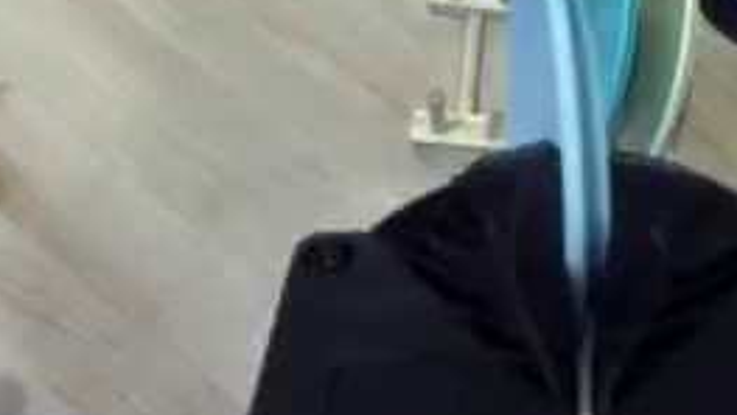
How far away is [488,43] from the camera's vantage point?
50.1 cm

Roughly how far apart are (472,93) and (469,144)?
27mm

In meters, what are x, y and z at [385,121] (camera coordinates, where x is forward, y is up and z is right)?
(0.504, 0.042, 0.009)

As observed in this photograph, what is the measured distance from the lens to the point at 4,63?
52.5cm

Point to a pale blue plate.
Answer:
[573, 124]

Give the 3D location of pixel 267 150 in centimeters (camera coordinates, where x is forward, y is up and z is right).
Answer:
(50.7, 2.8, -4.6)

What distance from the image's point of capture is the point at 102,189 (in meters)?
0.512

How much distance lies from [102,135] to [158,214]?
4.7 centimetres

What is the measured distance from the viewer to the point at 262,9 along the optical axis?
20.36 inches

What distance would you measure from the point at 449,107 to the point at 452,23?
4.4 cm

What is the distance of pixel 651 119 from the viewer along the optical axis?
0.394 m

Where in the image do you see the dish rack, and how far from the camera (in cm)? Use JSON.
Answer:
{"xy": [472, 46], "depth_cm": 49.6}

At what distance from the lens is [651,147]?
1.291 ft

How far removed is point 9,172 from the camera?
518mm

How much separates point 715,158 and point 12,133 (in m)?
0.334

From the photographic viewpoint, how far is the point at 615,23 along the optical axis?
0.383 meters
